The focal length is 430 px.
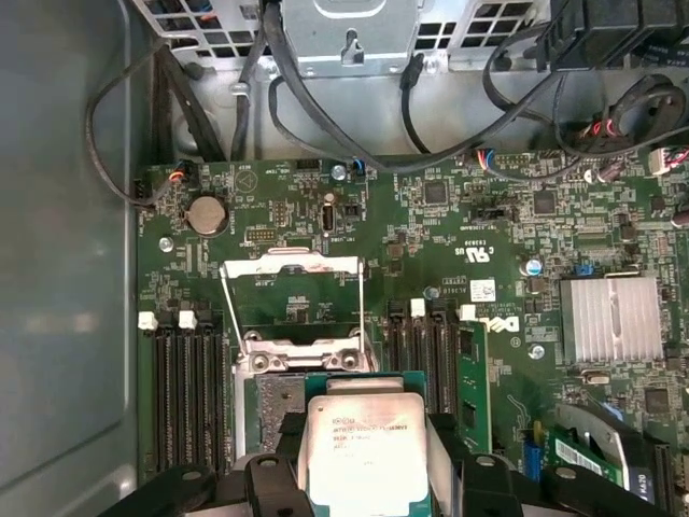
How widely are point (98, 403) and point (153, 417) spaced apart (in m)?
0.033

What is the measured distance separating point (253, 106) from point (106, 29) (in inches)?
3.18

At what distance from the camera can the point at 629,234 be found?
0.223m

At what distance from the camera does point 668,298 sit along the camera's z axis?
0.223 meters

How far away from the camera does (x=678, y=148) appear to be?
0.737 ft

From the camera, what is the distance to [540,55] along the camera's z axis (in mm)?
184

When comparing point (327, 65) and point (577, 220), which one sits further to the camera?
point (577, 220)

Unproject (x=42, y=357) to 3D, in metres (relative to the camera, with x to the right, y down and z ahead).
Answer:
(-0.115, 0.036, 0.162)

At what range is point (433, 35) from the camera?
0.745 feet

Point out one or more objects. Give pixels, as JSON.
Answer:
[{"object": "cpu cover", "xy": [293, 256]}]

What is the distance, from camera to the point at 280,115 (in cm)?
24.9

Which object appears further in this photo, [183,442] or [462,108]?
[462,108]

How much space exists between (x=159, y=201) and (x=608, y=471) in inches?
9.40

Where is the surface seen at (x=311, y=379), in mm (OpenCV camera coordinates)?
(-11, 43, 160)

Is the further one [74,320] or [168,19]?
[168,19]

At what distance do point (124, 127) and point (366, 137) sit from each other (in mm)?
131

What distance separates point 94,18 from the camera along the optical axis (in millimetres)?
203

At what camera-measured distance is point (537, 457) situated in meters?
0.208
